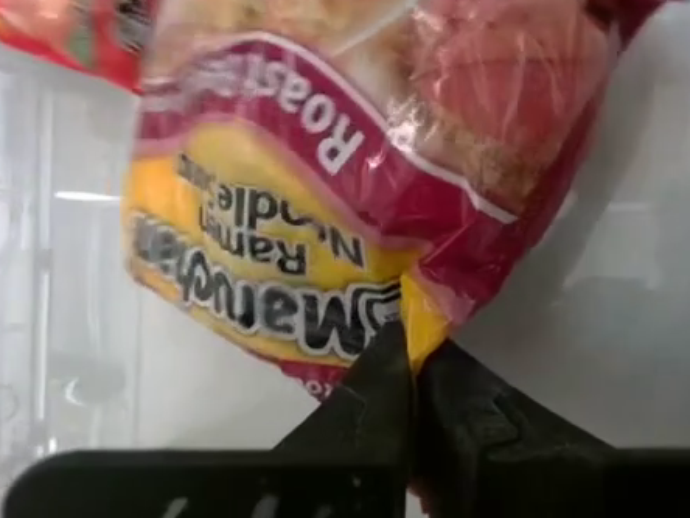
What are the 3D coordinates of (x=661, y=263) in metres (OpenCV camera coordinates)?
(0.061, 0.001, 0.095)

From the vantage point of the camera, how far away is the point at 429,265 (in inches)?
3.62

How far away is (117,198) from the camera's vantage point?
0.675 ft

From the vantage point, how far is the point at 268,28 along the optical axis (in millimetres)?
102

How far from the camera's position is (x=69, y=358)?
23.2 centimetres

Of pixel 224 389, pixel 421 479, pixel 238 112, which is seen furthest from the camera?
pixel 224 389

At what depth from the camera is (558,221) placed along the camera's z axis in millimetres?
107

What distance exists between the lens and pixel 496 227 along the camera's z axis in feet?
0.287

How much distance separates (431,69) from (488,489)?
0.067m

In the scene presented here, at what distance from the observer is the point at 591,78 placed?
0.083 m

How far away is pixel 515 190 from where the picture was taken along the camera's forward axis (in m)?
0.086

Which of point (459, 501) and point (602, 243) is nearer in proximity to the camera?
point (459, 501)

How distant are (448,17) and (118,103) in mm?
161

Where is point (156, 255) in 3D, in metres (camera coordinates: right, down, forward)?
(-0.050, -0.001, 0.134)

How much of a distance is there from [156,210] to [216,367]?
2.55 inches

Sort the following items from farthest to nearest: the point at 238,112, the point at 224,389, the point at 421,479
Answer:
the point at 224,389 > the point at 238,112 > the point at 421,479

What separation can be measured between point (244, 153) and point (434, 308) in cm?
5.2

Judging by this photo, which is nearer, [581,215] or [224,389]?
[581,215]

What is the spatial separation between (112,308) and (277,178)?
0.455 ft

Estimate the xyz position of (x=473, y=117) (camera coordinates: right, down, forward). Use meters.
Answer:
(0.022, -0.024, 0.085)

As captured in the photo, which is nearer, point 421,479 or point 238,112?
point 421,479

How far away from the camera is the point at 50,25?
17.0 centimetres
